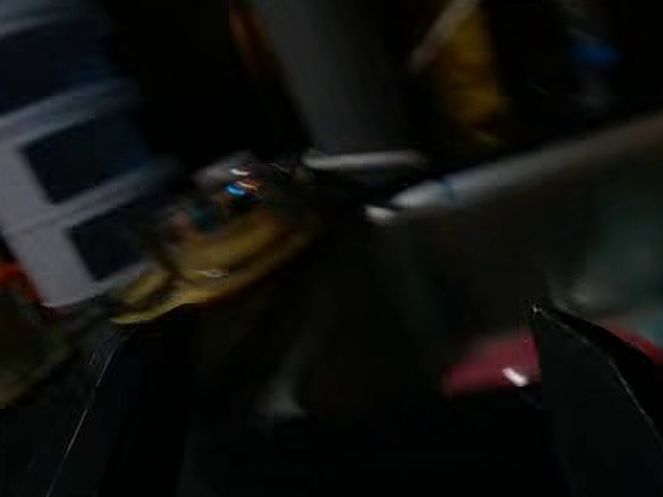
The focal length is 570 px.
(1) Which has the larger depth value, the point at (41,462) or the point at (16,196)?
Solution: the point at (16,196)
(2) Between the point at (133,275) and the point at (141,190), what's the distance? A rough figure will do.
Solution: 97 millimeters
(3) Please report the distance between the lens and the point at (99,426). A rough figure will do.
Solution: 71 millimeters
